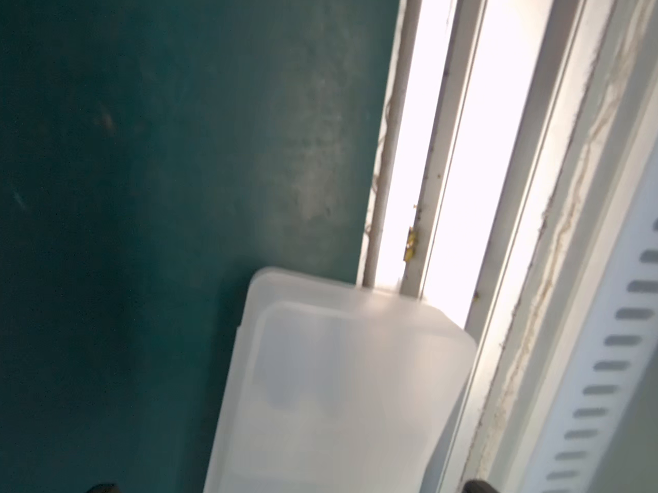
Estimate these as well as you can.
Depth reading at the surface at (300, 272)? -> 0.111 m
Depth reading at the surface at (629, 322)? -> 0.154 m
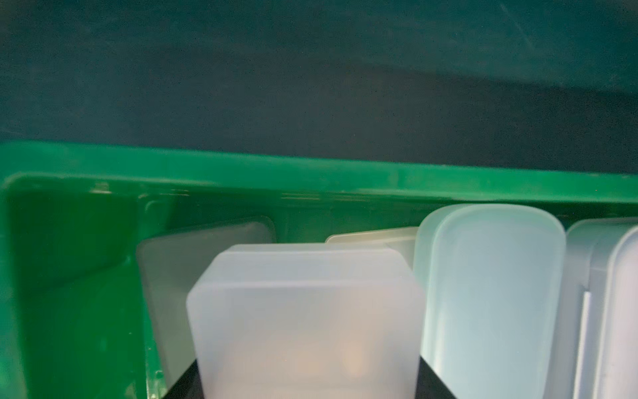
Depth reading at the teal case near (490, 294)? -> 0.113 m
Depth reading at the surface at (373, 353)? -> 0.055 m
